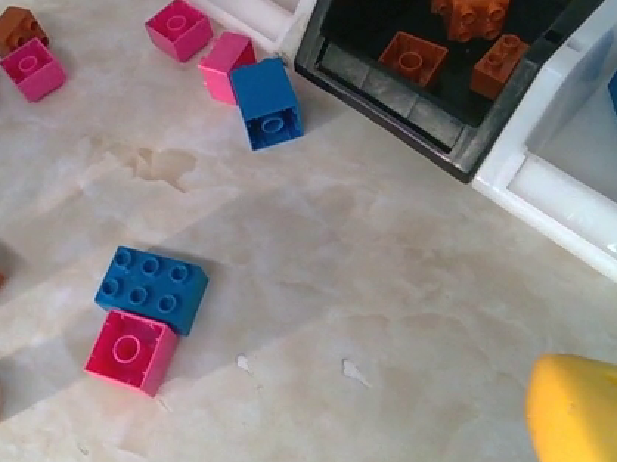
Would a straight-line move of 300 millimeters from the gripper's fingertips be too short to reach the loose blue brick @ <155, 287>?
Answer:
no
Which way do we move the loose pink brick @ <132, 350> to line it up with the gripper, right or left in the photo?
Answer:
right
